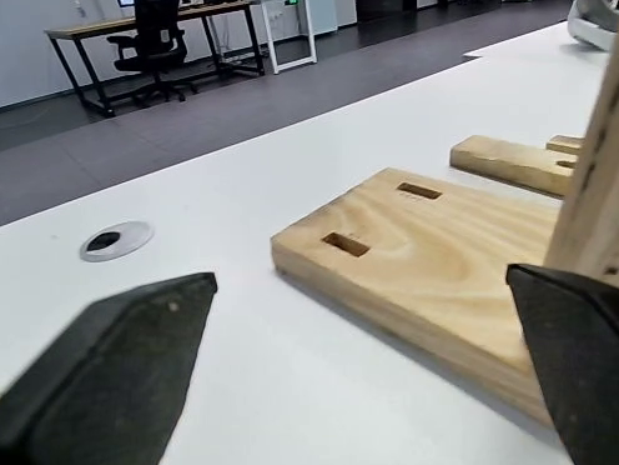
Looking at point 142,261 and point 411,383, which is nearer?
point 411,383

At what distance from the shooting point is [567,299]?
6.9cm

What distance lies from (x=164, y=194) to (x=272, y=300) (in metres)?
0.219

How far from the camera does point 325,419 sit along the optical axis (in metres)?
0.176

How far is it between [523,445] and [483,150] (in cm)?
28.3

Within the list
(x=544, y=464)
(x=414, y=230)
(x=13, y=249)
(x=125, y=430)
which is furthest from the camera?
(x=13, y=249)

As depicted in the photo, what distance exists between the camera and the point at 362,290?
0.695 ft

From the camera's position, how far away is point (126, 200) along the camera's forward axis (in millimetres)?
403

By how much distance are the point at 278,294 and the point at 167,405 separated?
180 mm

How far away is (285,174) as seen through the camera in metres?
0.417

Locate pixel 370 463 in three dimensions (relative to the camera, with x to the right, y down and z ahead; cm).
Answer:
(2.6, 10.1, 15.7)

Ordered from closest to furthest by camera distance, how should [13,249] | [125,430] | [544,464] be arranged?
1. [125,430]
2. [544,464]
3. [13,249]

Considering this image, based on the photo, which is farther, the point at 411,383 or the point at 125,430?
the point at 411,383

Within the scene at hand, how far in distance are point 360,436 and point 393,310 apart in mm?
65

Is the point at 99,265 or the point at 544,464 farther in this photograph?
the point at 99,265

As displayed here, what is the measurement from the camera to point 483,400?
168 millimetres

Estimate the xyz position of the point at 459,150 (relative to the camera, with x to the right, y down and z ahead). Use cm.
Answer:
(14.9, -8.0, 37.4)

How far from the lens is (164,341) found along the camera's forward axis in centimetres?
7.4

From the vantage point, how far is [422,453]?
0.156 m

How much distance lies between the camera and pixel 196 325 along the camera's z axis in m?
0.088

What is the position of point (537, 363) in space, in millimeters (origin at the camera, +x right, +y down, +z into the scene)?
(51, 29, 80)

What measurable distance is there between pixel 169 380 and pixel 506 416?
0.510 feet

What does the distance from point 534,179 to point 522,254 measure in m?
0.143
